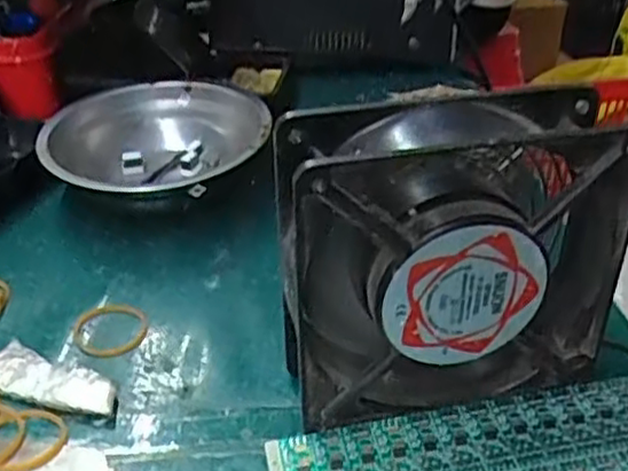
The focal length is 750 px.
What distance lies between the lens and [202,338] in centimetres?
33.2

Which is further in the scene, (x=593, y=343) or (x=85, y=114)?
(x=85, y=114)

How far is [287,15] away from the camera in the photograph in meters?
0.536

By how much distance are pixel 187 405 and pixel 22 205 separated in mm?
179

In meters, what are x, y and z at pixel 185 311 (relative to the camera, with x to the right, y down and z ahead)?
(-0.060, 0.035, 0.349)

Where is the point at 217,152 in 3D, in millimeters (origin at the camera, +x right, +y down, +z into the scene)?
(-58, -50, 451)

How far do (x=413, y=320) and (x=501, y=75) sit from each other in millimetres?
1536

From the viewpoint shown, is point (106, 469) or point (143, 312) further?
point (143, 312)

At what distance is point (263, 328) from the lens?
33.7 cm

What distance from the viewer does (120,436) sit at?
0.290 metres

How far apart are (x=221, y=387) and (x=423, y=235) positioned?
11.6 centimetres

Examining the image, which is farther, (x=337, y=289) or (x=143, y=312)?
(x=143, y=312)

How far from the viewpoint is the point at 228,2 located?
52.0 centimetres

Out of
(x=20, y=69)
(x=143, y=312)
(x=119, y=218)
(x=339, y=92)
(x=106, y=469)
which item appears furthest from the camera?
(x=339, y=92)

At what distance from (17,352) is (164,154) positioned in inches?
6.72

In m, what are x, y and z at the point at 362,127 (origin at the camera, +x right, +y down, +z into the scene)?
(0.017, -0.037, 0.256)

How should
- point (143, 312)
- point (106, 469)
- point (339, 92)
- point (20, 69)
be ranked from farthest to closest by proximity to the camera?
point (339, 92)
point (20, 69)
point (143, 312)
point (106, 469)

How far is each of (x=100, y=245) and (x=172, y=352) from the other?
9.3 cm

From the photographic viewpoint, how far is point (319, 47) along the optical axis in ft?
1.831

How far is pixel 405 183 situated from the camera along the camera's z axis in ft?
0.890

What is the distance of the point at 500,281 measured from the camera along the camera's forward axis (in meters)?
0.261

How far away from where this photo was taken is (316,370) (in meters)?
0.272

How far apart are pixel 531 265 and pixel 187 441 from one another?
14.5 centimetres
